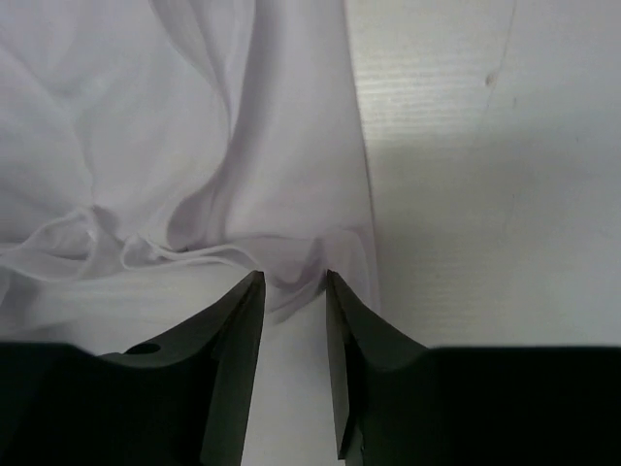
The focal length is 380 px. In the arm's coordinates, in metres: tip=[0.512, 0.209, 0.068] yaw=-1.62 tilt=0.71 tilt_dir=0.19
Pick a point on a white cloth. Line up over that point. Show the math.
White cloth: at (151, 154)
Going straight down, the gripper lands at: (313, 258)
Gap right in the picture ≈ -0.075 m
Gap up in the picture ≈ 0.048 m
Picture right, in the arm's axes = (cos(yaw), sin(yaw)) = (cos(-1.62), sin(-1.62)) = (-0.049, -0.999)
Picture up, in the arm's axes = (-sin(yaw), cos(yaw)) = (0.999, -0.049)
Move = gap right * picture right + gap up * picture up = -0.075 * (-0.049, -0.999) + 0.048 * (0.999, -0.049) = (0.052, 0.073) m
New position = tip + move = (0.512, 0.209) + (0.052, 0.073) = (0.564, 0.282) m
Length of the move = sqrt(0.052^2 + 0.073^2) = 0.090 m
Lined up before the move (within 0.02 m)? 0.090 >= 0.02, so no
